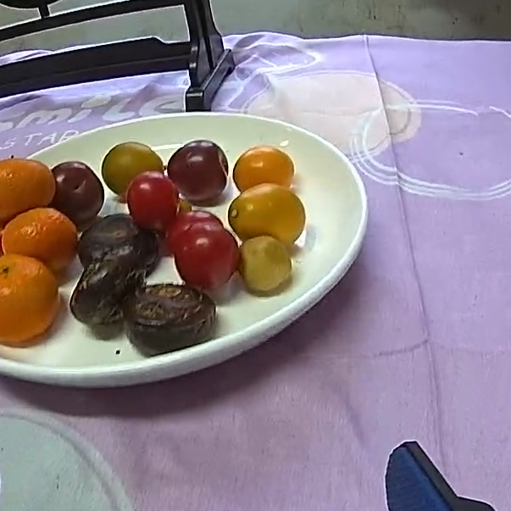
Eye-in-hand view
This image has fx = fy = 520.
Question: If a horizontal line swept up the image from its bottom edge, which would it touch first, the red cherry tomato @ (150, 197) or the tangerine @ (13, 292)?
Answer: The tangerine.

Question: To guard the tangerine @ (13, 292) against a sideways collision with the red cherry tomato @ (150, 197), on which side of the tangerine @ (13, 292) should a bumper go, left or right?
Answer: Right.

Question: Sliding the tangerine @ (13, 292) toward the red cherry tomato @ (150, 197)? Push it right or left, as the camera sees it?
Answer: Right.

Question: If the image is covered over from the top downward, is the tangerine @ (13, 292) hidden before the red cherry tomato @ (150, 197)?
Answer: No.

